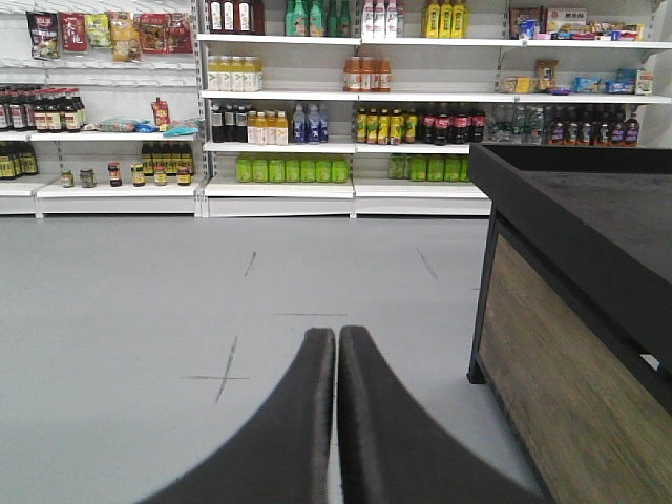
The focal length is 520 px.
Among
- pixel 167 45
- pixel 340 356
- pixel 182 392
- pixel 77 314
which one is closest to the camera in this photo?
pixel 340 356

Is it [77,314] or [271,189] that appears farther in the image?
[271,189]

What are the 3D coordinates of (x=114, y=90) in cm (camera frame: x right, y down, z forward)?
(-131.5, -87.6, 315.6)

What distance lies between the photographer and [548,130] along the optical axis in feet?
10.07

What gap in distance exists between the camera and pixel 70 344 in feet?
5.89

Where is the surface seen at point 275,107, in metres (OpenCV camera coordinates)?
(-0.348, -0.775, 3.136)

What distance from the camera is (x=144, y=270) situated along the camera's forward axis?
2.37m

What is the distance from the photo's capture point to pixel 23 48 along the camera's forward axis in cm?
304.1

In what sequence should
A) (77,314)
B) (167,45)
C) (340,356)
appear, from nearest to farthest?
(340,356) < (77,314) < (167,45)

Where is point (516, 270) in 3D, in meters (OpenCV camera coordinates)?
(0.455, 0.086, 1.297)

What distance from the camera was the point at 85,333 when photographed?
186.2cm

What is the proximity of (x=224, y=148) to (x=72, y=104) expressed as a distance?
0.87m

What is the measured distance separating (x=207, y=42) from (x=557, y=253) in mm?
2623

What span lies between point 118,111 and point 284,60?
1.07 meters

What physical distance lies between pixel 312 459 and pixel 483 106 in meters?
3.38

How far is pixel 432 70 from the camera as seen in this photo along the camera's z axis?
3.17 meters

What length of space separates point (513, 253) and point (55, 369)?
1.43 metres

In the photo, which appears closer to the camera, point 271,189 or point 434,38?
point 434,38

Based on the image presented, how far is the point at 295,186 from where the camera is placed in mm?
3136

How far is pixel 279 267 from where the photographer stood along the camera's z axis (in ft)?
7.95

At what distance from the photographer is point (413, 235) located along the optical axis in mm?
2852

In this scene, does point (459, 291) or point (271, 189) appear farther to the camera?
point (271, 189)

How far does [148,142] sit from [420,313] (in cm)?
208.1
